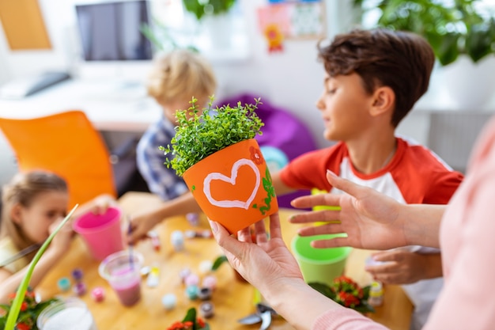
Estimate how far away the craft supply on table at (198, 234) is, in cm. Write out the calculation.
Edges: (184, 234), (212, 234)
Physical span ≈ 8.5 cm
Span in pixels = 212 − 184 = 28 px
Focal length ≈ 410 px
Distance = focal length × physical span ÷ span in pixels = 410 × 8.5 ÷ 28 = 124.5 cm
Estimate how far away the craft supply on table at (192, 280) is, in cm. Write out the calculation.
Edges: (184, 279), (199, 279)
Physical span ≈ 3.7 cm
Span in pixels = 199 − 184 = 15 px
Distance = focal length × physical span ÷ span in pixels = 410 × 3.7 ÷ 15 = 101.1 cm
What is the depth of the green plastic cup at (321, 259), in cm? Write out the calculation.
Edges: (291, 249), (351, 249)
Physical span ≈ 14.3 cm
Span in pixels = 351 − 291 = 60 px
Distance = focal length × physical span ÷ span in pixels = 410 × 14.3 ÷ 60 = 97.7 cm
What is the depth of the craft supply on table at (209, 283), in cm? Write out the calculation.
Edges: (212, 275), (207, 287)
Physical span ≈ 3.4 cm
Span in pixels = √((212 − 207)² + (287 − 275)²) = 13 px
Distance = focal length × physical span ÷ span in pixels = 410 × 3.4 ÷ 13 = 107.2 cm
